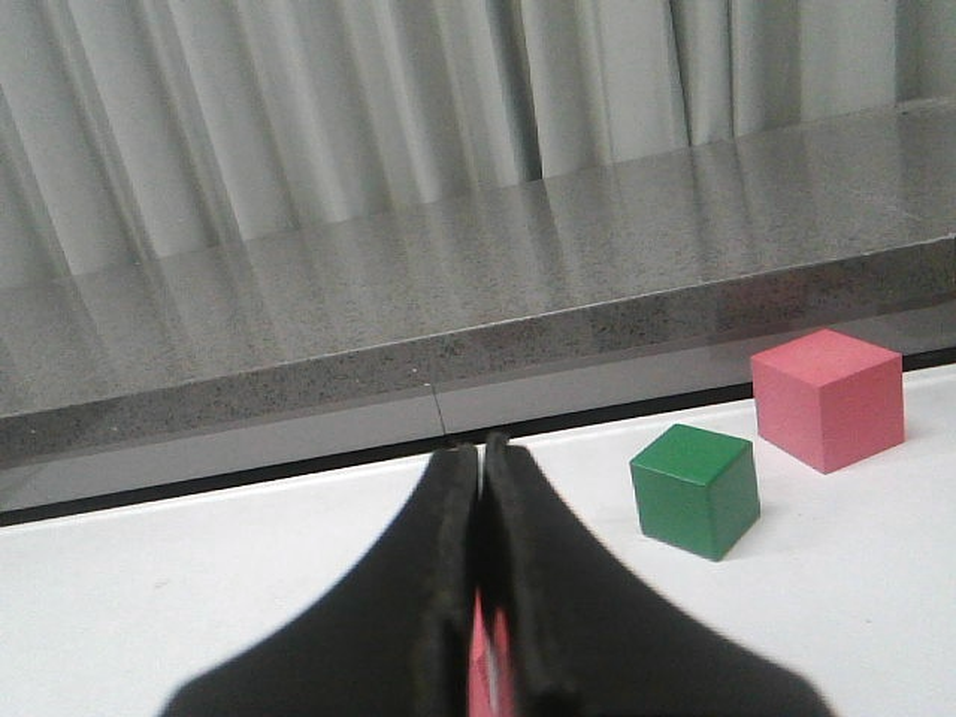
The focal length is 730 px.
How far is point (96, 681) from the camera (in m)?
0.42
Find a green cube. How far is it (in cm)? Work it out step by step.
Location: (695, 477)
Opposite edges: (632, 474), (759, 507)
Apparent size = sqrt((759 - 632)^2 + (507 - 474)^2) = 131 px
True size: about 7.4 cm
Depth = focal length * true size / apparent size = 730 * 7.4 / 131 = 41.2 cm
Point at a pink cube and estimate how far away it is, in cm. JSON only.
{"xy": [828, 389], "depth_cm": 42.9}
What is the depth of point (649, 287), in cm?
53.5
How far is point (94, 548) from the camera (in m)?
0.56
